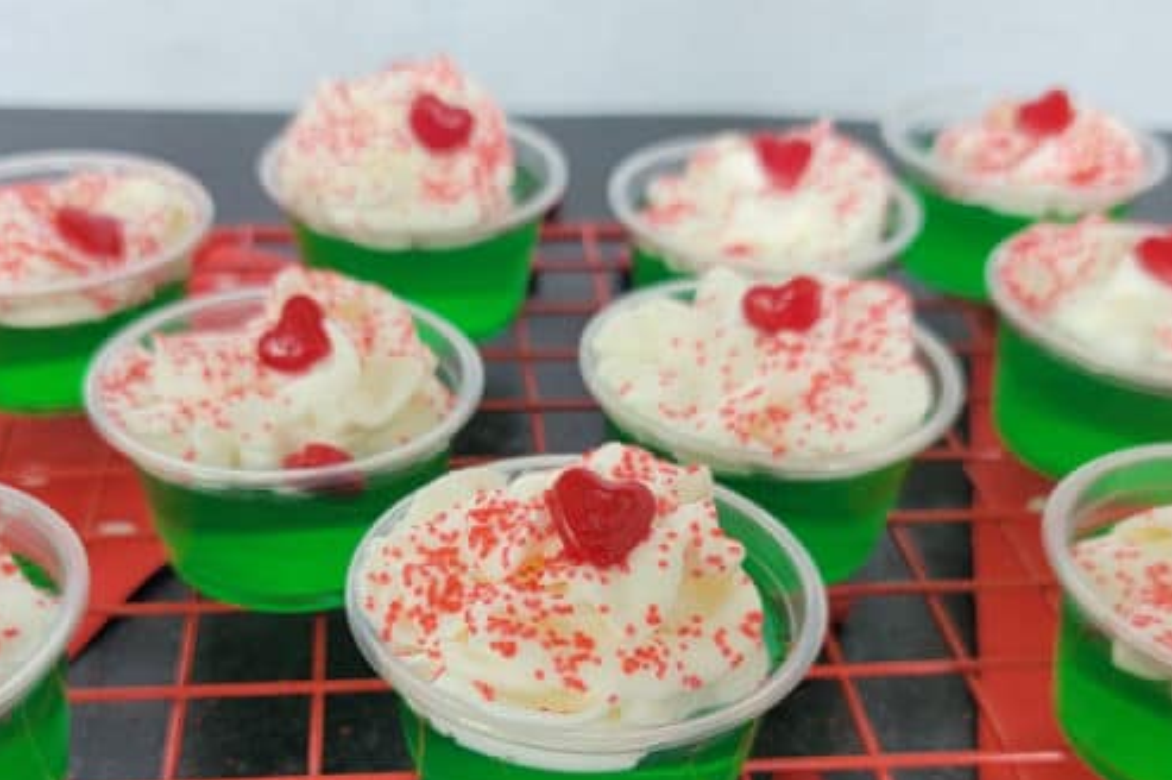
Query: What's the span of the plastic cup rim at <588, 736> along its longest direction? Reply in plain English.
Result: It measures roughly 5.8 centimeters.
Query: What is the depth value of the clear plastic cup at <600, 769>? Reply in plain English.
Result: Its depth is about 21.0 centimeters.
